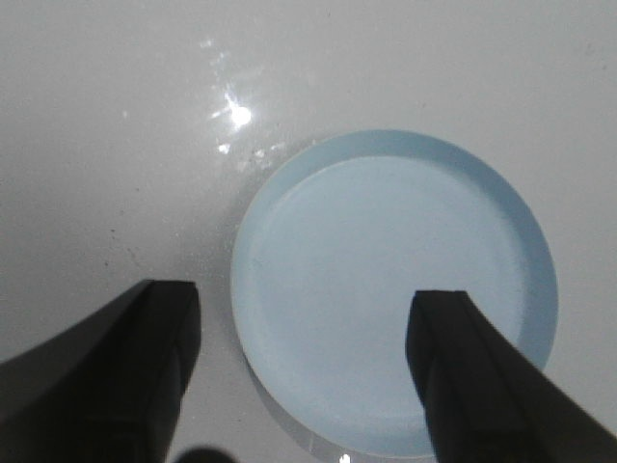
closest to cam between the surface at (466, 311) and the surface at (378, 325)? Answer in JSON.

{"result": "surface at (466, 311)"}

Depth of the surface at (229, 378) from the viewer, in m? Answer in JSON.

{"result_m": 0.266}

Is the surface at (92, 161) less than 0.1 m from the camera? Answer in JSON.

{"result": false}

